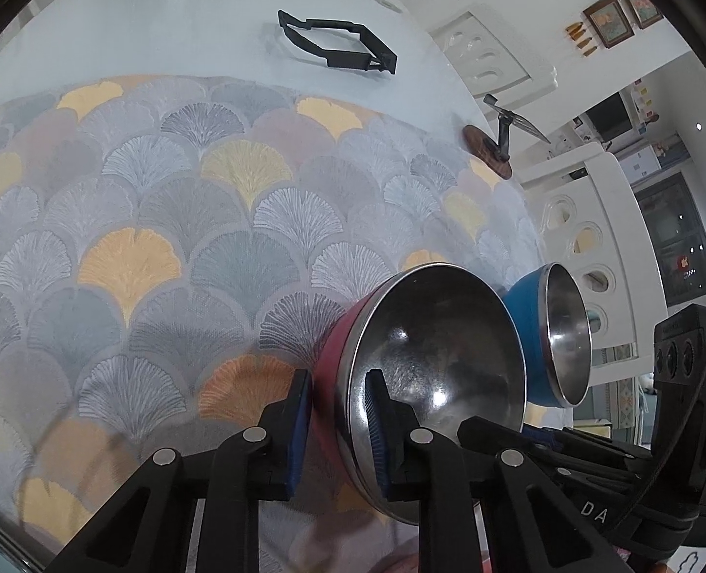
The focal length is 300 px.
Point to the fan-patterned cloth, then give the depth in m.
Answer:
(155, 230), 0.130 m

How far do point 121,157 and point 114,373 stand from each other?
0.407 ft

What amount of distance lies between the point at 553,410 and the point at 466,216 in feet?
0.782

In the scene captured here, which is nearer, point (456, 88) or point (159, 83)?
point (159, 83)

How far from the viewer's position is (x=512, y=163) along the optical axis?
0.448 meters

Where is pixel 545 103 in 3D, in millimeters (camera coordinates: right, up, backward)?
(369, 350, -400)

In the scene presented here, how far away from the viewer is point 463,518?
0.150ft

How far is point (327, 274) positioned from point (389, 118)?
0.581 feet

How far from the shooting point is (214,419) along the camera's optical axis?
0.397 ft

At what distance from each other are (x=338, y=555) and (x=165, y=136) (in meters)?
0.278

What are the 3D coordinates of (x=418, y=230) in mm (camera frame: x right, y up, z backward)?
(50, 43, -221)

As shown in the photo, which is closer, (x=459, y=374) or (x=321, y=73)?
(x=459, y=374)

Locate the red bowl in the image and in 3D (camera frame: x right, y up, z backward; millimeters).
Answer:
(432, 366), at (48, -48, -172)

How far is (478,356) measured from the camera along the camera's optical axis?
16.3 cm

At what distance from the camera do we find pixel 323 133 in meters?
0.203

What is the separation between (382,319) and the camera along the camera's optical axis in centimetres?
15.9

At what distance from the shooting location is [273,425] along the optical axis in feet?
0.264

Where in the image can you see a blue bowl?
(549, 337)

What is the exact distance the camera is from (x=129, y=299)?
0.379ft

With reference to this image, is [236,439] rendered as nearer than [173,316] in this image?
Yes
